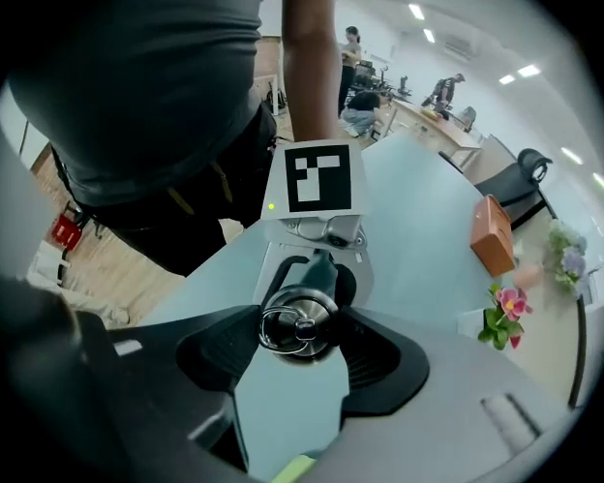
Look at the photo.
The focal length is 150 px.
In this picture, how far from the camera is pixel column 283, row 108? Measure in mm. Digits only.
2170
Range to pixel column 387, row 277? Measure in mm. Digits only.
242
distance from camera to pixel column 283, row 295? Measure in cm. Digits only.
10.6
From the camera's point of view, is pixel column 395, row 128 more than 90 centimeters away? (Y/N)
Y
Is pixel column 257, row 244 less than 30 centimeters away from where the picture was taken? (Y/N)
Y
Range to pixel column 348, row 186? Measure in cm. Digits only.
10.2
